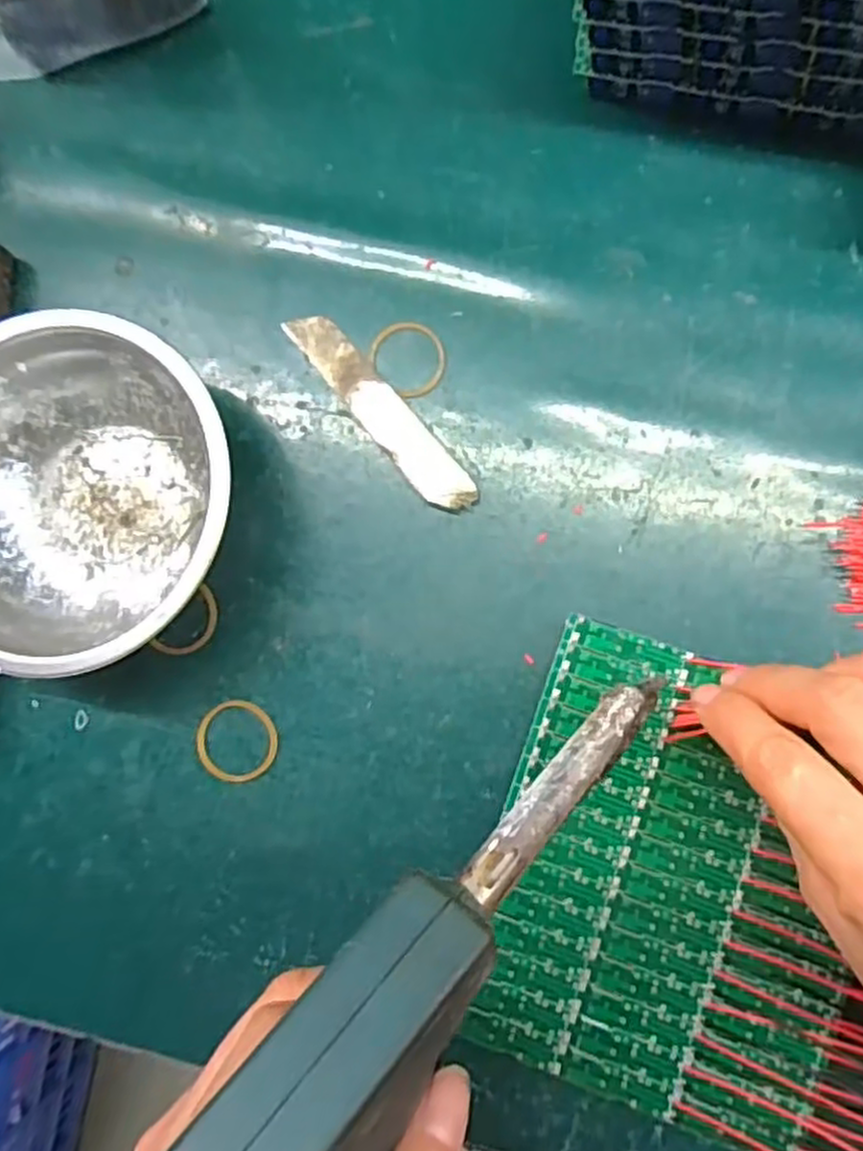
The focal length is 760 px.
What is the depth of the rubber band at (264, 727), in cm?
29.4
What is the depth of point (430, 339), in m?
0.30
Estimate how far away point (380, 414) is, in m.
0.30
